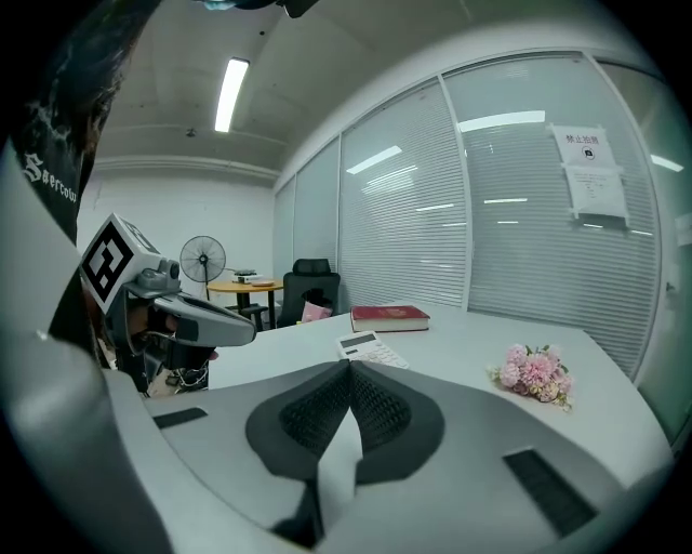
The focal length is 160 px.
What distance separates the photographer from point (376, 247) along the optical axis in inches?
48.29

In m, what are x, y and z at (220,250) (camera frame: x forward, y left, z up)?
(2.537, 2.396, 0.561)

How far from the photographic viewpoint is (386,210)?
3.722 feet

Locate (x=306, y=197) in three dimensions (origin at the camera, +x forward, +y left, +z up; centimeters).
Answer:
(203.1, 57.9, 112.9)

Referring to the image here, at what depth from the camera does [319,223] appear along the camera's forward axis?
1.809m

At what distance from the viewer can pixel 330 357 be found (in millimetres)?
388

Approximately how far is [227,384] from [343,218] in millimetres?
1503

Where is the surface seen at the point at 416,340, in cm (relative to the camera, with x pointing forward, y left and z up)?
(47.9, -21.4, -18.9)

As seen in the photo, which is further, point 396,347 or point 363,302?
point 363,302

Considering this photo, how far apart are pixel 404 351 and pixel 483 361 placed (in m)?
0.213

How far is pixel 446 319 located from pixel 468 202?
62.8cm

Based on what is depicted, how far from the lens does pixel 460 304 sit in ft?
2.619

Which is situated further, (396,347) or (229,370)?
(396,347)

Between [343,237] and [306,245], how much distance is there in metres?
0.742

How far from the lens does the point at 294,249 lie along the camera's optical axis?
2.340 m

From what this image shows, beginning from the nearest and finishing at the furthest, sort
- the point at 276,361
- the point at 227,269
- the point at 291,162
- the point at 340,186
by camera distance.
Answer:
the point at 276,361
the point at 340,186
the point at 291,162
the point at 227,269

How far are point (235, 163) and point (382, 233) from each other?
10.263ft

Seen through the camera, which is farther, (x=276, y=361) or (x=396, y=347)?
(x=396, y=347)

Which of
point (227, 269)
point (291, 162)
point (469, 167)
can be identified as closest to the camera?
point (469, 167)

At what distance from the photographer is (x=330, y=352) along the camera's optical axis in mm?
415

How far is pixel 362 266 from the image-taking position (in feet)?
4.424

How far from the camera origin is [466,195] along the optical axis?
71.2 cm

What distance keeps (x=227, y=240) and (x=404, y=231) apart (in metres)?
3.296
